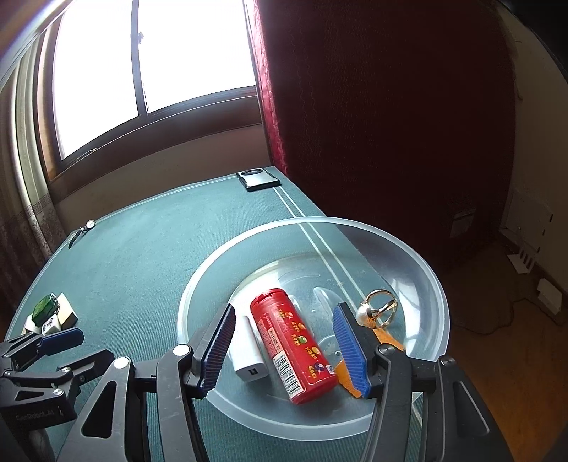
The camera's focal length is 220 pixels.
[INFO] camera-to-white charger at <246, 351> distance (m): 0.134
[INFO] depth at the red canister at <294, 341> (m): 0.139
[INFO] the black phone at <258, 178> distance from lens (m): 0.504
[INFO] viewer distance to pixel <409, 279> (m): 0.187
